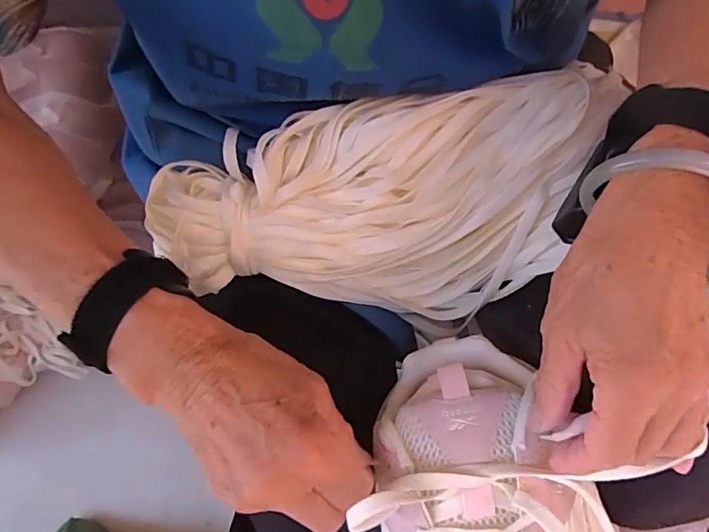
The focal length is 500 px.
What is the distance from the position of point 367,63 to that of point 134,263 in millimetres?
160

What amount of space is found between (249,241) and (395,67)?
133 millimetres

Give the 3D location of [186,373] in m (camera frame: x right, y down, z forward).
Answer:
(-0.079, 0.050, 0.241)

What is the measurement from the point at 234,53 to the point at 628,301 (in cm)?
23.1

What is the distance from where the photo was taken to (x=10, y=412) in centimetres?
72.9

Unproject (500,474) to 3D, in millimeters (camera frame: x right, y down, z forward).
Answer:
(75, 106, 253)

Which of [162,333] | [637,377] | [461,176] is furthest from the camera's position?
[461,176]

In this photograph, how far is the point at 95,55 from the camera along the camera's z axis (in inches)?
23.15

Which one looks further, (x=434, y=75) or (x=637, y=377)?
(x=434, y=75)

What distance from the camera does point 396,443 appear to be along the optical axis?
0.27 metres

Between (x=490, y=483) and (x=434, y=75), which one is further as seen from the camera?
(x=434, y=75)

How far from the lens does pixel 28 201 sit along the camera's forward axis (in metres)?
0.25

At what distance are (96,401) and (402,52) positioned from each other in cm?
67.4

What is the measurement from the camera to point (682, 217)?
0.21 m

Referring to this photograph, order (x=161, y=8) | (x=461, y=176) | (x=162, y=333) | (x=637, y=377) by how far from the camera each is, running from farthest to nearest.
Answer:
1. (x=461, y=176)
2. (x=161, y=8)
3. (x=162, y=333)
4. (x=637, y=377)

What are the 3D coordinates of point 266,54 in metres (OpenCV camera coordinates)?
(-0.046, -0.112, 0.269)

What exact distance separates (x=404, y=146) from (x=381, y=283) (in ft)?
0.30

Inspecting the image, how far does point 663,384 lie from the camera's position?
7.84 inches

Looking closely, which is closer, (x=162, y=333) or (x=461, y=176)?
(x=162, y=333)

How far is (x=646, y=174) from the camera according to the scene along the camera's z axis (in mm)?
215

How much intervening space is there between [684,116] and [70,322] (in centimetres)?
30.9

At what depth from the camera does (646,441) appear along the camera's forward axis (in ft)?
0.70

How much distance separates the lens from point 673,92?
0.758 feet
